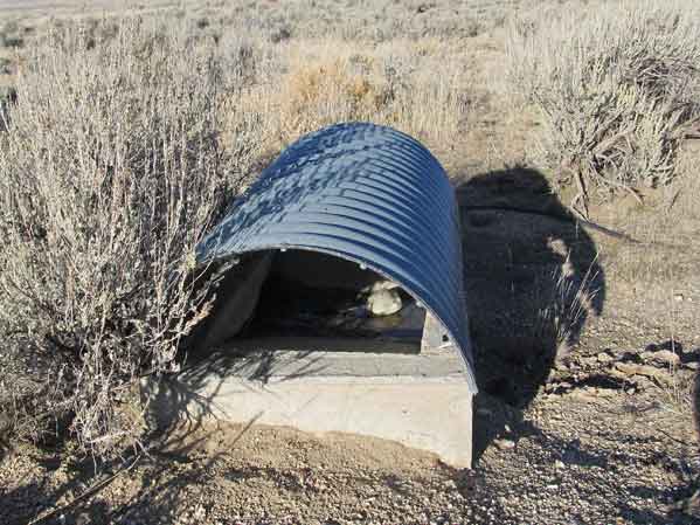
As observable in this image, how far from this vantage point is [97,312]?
4079mm

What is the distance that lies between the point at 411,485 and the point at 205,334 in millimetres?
1937

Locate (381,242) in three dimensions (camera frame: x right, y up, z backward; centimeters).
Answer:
(19, 12, -428)

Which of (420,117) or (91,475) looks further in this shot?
(420,117)

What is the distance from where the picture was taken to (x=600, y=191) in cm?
930

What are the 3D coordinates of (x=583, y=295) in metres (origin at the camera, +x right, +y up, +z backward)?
(2.20, -0.31, -6.65)

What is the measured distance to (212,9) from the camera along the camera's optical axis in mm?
31833

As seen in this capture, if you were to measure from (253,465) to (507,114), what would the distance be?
386 inches

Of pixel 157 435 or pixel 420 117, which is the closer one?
pixel 157 435

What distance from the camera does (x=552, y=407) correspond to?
16.5 ft

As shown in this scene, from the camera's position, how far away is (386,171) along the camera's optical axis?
564 cm

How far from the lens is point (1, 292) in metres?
3.98

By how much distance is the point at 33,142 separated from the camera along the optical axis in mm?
4451

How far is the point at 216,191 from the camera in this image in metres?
6.09

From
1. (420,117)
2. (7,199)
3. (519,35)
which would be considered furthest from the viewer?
(519,35)

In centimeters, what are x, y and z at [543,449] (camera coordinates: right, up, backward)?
(123, -118, -448)

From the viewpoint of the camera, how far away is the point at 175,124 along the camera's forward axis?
5.16 meters

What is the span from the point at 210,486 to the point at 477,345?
9.15ft

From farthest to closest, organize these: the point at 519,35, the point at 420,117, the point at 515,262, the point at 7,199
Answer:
the point at 519,35, the point at 420,117, the point at 515,262, the point at 7,199

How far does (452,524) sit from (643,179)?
6996 mm

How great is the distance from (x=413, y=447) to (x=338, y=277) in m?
3.00

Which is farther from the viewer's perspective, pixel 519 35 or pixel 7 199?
pixel 519 35

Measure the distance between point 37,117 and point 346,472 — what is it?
9.95ft
